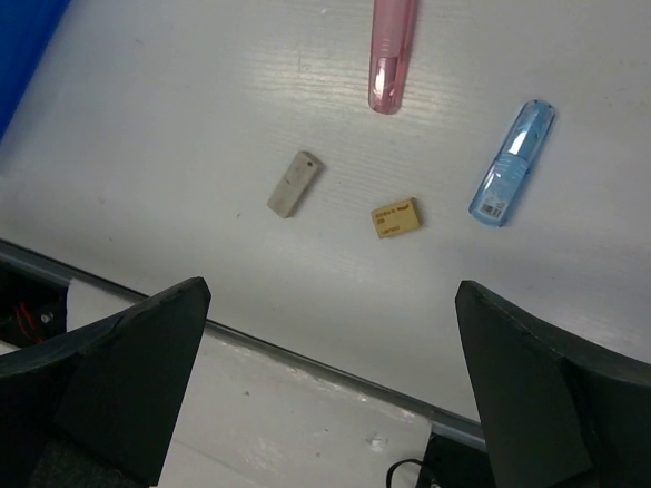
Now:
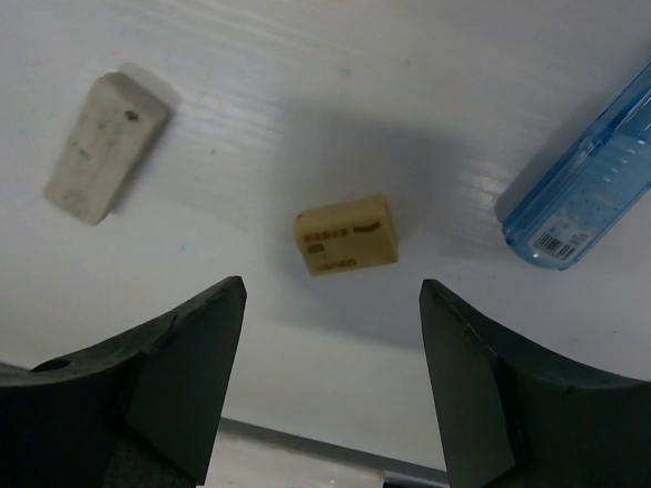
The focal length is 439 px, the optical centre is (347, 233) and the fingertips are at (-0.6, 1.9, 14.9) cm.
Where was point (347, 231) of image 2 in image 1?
[394, 210]
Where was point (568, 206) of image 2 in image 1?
[490, 188]
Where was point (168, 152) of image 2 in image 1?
[320, 184]
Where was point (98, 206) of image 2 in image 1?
[289, 206]
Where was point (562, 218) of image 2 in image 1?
[489, 194]
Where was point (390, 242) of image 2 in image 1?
[415, 215]
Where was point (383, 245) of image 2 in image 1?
[412, 217]
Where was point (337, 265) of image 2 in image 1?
[391, 230]
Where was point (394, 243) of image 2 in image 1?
[417, 216]
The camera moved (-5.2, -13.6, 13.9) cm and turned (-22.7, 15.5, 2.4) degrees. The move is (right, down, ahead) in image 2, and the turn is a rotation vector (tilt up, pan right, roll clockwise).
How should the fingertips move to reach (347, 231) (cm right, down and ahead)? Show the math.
Same point in image 1: (394, 210)
Lens distortion: small
With the camera's turn undone = (394, 210) rotated by (22.7, -15.5, -2.4) degrees = (266, 20)
Disparity in y = 20 - 231 = -211 px
Pixels from centre = 20 - 233 = -213 px
Depth = (focal length * move down - pixels from centre * move ahead) / disparity = (439 * (-13.6) - (-213) * 13.9) / (-211) = (-5970.4 - (-2960.7)) / (-211) = -3009.7 / (-211) = 14.3 cm
Right of the camera = (x - centre x) * depth / focal length = (347 - 347) * 14.3 / 439 = 0.0 cm
Down from the camera = (y - centre y) * depth / focal length = (231 - 233) * 14.3 / 439 = -0.1 cm
From the fingertips = (right, down, depth) - fingertips = (0.0, -0.1, 14.3) - (-0.6, 1.9, 14.9) = (0.6, -2.0, -0.6) cm
Between the fingers? maybe
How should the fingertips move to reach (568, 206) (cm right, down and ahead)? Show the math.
Same point in image 1: (490, 188)
Lens distortion: small
With the camera's turn undone = (490, 188) rotated by (22.7, -15.5, -2.4) degrees = (369, -3)
Disparity in y = -3 - 206 = -209 px
Pixels from centre = -3 - 233 = -236 px
Depth = (focal length * move down - pixels from centre * move ahead) / disparity = (439 * (-13.6) - (-236) * 13.9) / (-209) = (-5970.4 - (-3280.4)) / (-209) = -2690 / (-209) = 12.9 cm
Right of the camera = (x - centre x) * depth / focal length = (568 - 347) * 12.9 / 439 = 6.5 cm
Down from the camera = (y - centre y) * depth / focal length = (206 - 233) * 12.9 / 439 = -0.8 cm
From the fingertips = (right, down, depth) - fingertips = (6.5, -0.8, 12.9) - (-0.6, 1.9, 14.9) = (7.1, -2.7, -2.0) cm
Between the fingers? no
